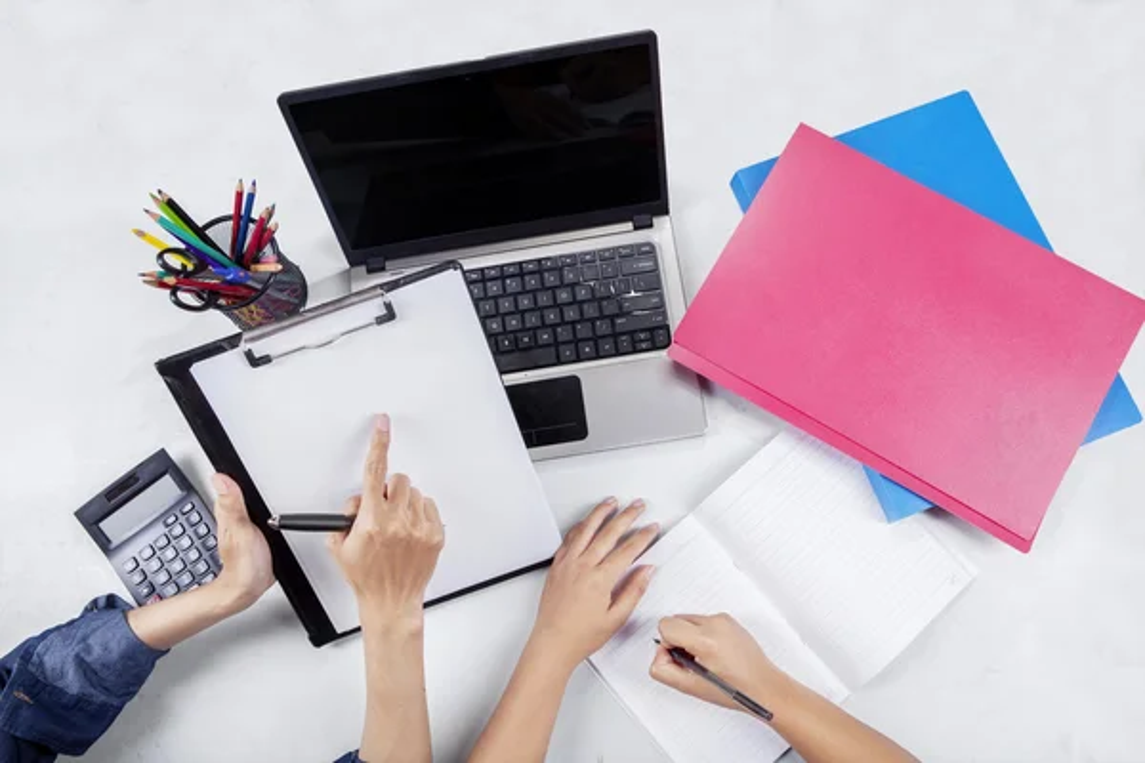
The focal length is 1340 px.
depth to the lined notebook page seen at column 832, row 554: 1.2 m
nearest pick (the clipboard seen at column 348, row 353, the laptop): The clipboard
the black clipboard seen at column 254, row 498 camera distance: 1.1 m
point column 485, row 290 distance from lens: 1.2 m
